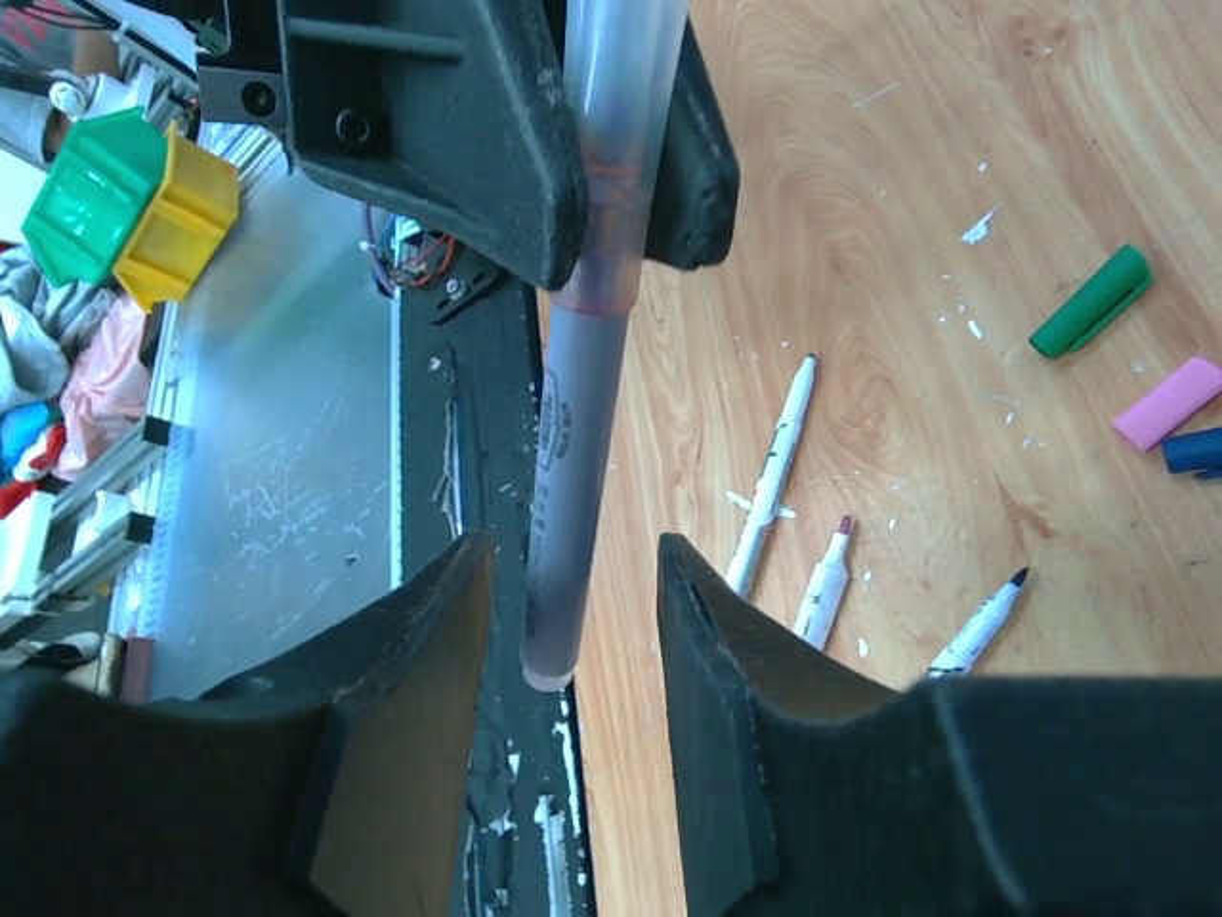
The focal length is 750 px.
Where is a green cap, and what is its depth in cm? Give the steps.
Pixel: (1121, 277)
Opposite edges: (1077, 290), (1109, 323)
Size in pixels = √((1109 - 1077)² + (323 - 290)²) = 46 px
Actual size ≈ 1.5 cm
Depth = focal length · actual size / size in pixels = 750 · 1.5 / 46 = 24.5 cm
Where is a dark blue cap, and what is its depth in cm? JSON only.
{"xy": [1194, 449], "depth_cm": 21.4}
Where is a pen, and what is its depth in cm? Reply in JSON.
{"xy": [787, 434], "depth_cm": 30.5}
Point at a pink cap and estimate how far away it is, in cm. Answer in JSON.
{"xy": [1194, 383], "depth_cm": 21.9}
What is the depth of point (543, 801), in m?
0.337
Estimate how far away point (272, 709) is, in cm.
6.2
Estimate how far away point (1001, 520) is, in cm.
25.1
